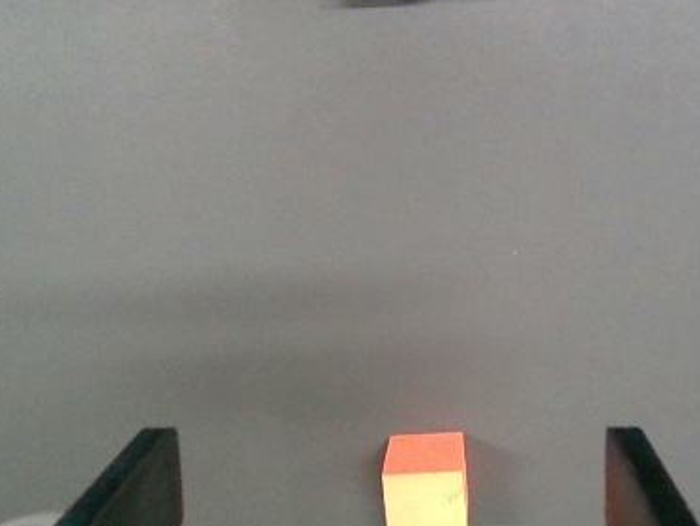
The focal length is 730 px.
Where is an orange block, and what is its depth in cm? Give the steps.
Position in the image: (423, 465)
Edge pixels: (384, 493), (467, 489)
Span in the image = sqrt((467 - 384)**2 + (493 - 489)**2) = 83 px
True span ~ 6.2 cm
Distance = focal length * true span / span in the image = 730 * 6.2 / 83 = 54.5 cm
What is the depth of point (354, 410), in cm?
59.4
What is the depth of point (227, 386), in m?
0.596
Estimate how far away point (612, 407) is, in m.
0.582
